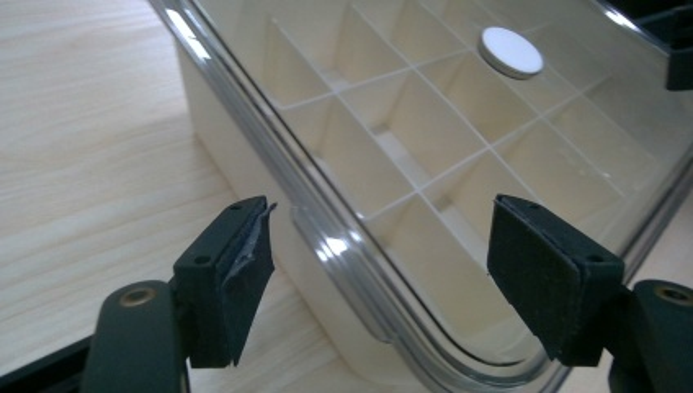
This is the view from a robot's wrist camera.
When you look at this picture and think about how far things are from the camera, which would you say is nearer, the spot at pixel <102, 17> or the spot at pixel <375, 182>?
spot at pixel <375, 182>
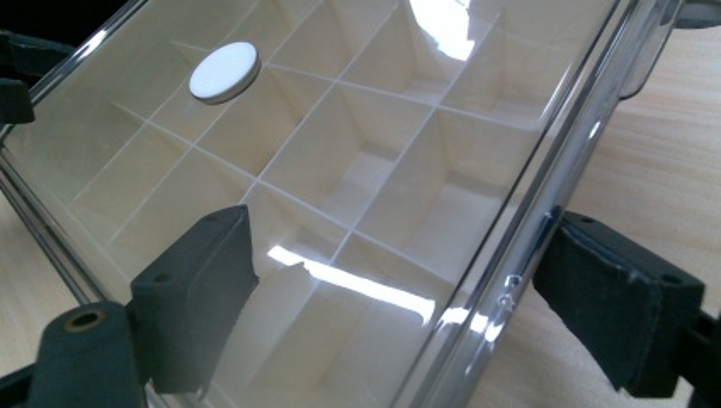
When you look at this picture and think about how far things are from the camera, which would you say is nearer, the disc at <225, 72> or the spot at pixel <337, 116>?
disc at <225, 72>
